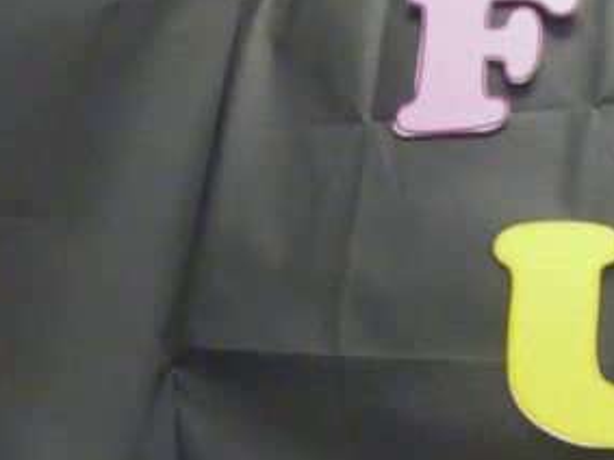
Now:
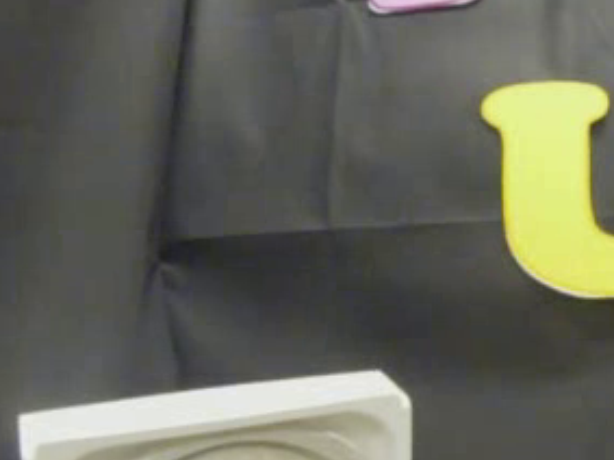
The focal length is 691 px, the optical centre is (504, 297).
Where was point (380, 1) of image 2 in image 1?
[405, 123]
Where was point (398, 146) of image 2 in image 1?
[410, 276]
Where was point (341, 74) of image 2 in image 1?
[362, 196]
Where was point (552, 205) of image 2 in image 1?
[557, 351]
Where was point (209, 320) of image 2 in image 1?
[215, 429]
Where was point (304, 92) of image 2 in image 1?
[325, 210]
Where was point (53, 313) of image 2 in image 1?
[57, 406]
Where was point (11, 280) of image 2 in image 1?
[19, 371]
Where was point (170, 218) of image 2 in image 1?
[185, 325]
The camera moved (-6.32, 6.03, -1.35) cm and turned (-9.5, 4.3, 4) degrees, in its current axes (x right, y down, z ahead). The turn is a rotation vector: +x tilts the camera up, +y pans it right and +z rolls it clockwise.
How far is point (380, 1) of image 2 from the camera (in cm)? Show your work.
Match in image 1: (405, 123)
Lens distortion: too large to triangulate
Depth: about 99.9 cm
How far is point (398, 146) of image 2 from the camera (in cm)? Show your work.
Match in image 1: (410, 276)
Lens distortion: too large to triangulate
Depth: about 97.9 cm
